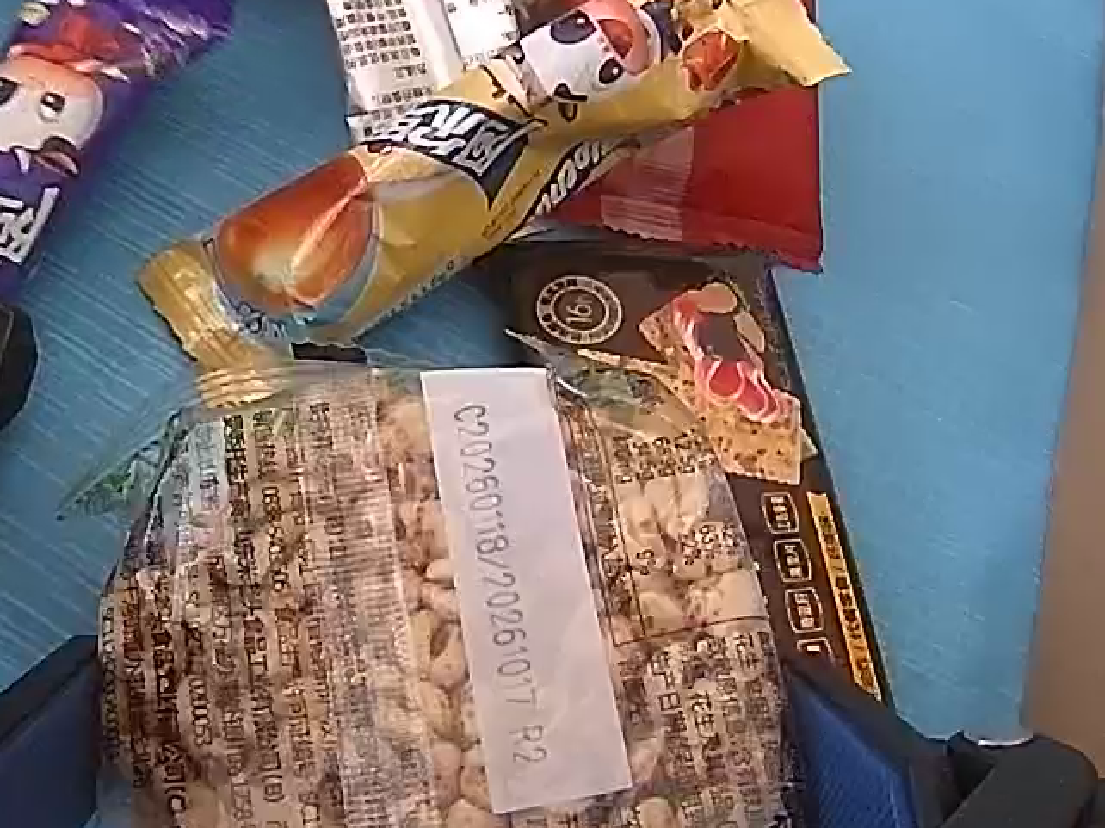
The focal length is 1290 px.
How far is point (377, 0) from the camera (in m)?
0.214
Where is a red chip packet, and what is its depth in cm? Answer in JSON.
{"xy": [723, 185], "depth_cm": 22.8}
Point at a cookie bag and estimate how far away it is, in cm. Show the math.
Position in the image: (446, 704)
Edges: (105, 697), (779, 680)
Span in pixels = sqrt((779 - 105)^2 + (697 - 680)^2) = 674 px
Real span ≈ 6.7 cm
Depth = focal length * real span / span in pixels = 1290 * 6.7 / 674 = 12.8 cm
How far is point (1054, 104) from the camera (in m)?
0.280
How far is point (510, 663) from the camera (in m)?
0.119
